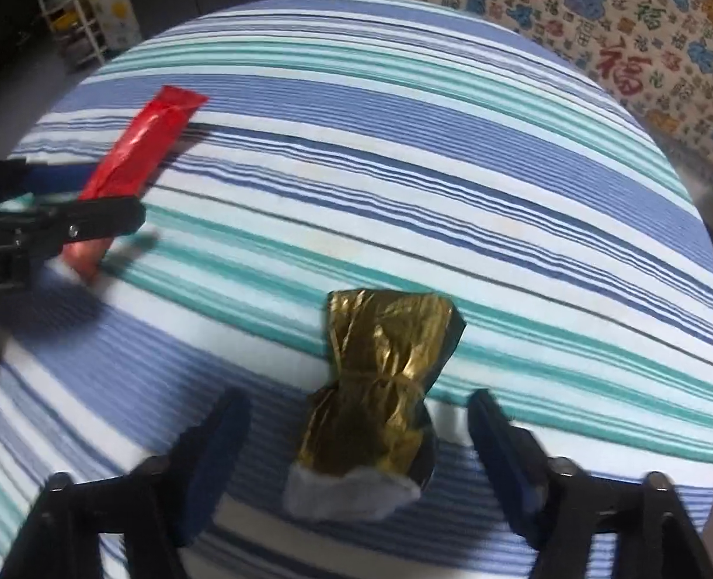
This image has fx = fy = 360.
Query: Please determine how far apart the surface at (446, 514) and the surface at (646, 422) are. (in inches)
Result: Approx. 4.4 inches.
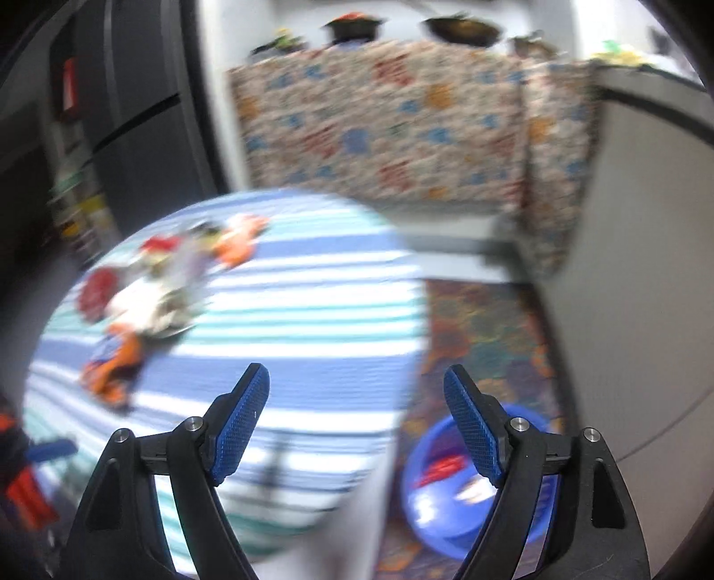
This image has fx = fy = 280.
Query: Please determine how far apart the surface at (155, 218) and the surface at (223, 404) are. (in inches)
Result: Approx. 55.0 inches.
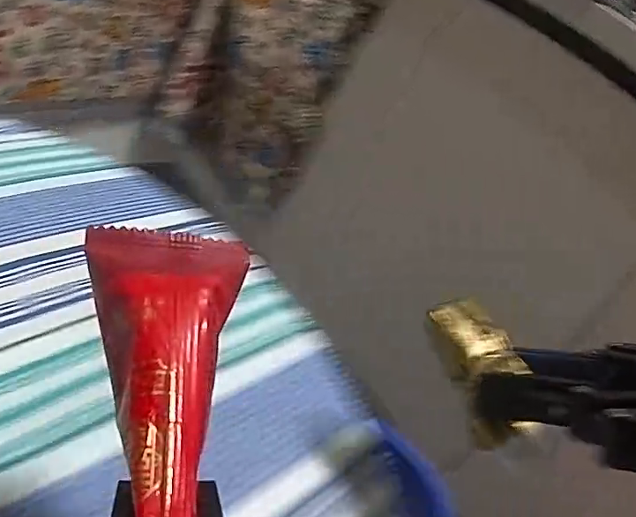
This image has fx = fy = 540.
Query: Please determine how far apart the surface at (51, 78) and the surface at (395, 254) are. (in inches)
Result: Approx. 26.4 inches.
